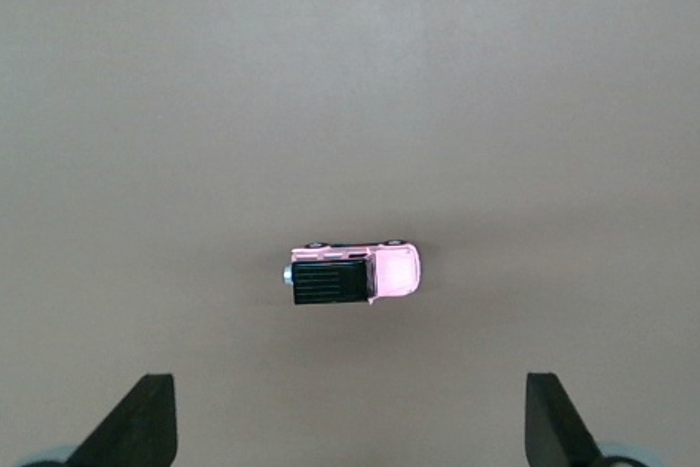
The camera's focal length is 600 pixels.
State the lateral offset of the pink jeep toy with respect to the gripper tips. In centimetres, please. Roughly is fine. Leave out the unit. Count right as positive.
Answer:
-5
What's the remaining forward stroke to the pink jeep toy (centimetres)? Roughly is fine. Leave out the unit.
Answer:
39
